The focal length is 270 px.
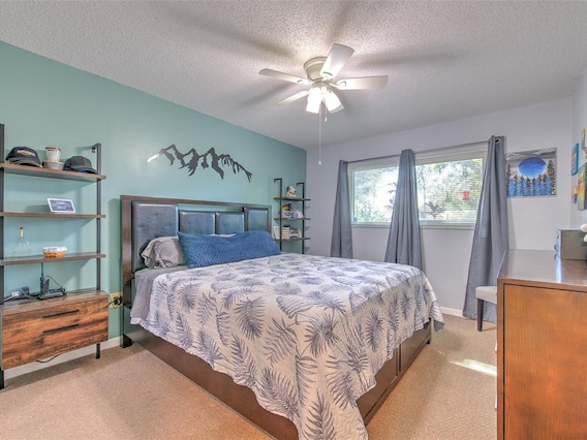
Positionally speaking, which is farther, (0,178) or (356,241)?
(356,241)

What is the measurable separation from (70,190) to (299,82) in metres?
2.17

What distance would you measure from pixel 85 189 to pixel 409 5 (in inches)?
113

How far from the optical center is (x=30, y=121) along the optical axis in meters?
2.11

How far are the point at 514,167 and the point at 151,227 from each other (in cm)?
413

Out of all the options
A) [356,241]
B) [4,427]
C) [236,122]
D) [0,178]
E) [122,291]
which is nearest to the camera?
[4,427]

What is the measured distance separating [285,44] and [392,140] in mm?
2602

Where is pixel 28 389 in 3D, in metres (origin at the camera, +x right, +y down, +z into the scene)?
(-1.90, 1.22, 1.88)

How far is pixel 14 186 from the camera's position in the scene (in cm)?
204

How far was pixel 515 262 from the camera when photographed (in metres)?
1.43

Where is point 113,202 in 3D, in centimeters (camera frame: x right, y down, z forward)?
(-176, -17, 258)

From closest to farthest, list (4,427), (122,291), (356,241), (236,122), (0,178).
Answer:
(4,427)
(0,178)
(122,291)
(236,122)
(356,241)

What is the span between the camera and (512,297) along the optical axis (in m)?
0.97

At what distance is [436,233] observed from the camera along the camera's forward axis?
378 cm

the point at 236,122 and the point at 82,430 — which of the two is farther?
the point at 236,122

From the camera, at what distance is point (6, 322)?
69.4 inches

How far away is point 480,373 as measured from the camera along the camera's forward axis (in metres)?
2.20

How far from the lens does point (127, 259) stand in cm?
259

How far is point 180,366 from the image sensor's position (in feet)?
6.86

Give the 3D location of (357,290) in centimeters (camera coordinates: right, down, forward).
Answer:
(40, 45, 173)

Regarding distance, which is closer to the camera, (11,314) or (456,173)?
(11,314)

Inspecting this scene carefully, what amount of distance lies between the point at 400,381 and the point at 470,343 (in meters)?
1.15

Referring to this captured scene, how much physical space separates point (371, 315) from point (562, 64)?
2.65m
